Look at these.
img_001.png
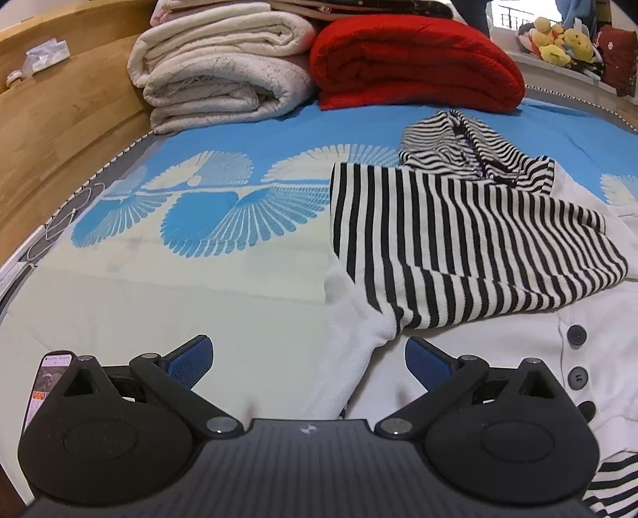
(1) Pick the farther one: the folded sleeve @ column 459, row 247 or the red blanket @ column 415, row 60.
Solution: Farther: the red blanket
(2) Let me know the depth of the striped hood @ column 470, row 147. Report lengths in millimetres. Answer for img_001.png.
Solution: Maybe 432 millimeters.
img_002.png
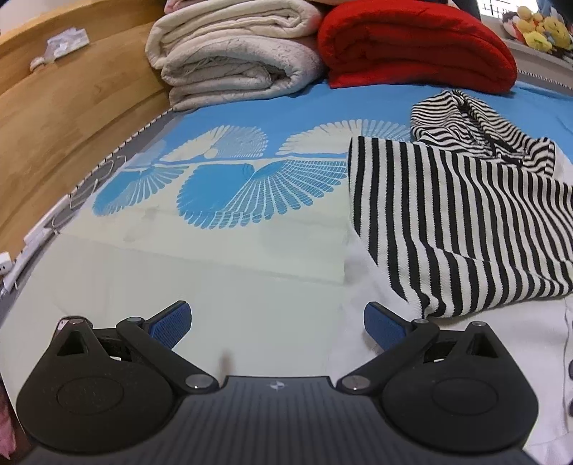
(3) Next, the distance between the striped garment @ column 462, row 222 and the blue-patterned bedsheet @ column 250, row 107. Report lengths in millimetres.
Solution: It's about 626 millimeters.
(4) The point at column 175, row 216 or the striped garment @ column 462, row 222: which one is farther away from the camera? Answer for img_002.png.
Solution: I'd go with the point at column 175, row 216.
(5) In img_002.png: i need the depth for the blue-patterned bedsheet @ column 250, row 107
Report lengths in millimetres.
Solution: Roughly 664 millimeters from the viewpoint.
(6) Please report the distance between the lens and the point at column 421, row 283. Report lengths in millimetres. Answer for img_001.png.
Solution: Somewhere near 230 millimeters.
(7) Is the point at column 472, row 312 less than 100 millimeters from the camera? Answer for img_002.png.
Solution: no
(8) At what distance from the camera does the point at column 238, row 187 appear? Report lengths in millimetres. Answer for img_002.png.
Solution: Approximately 383 millimeters.
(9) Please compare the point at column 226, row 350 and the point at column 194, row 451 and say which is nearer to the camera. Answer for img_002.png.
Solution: Should be the point at column 194, row 451.
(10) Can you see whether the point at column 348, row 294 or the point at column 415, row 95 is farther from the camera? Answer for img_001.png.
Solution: I'd go with the point at column 415, row 95.
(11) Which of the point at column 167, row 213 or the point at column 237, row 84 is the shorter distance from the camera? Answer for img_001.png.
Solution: The point at column 167, row 213 is closer to the camera.
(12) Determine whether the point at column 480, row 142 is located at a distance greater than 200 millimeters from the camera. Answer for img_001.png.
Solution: yes
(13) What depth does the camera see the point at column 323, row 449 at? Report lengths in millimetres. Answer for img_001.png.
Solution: Depth: 52 millimeters.
